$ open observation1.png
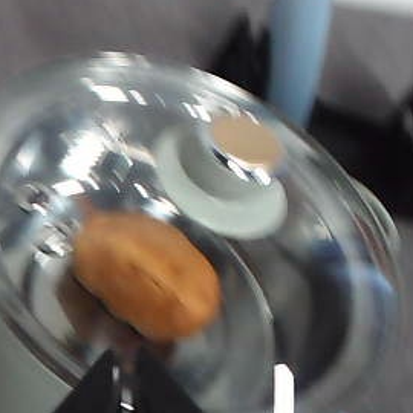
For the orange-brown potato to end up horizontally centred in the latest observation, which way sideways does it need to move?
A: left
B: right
B
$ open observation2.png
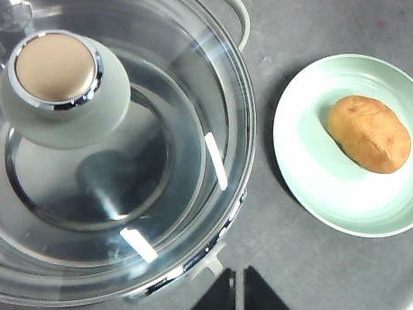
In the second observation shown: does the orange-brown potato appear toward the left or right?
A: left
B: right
B
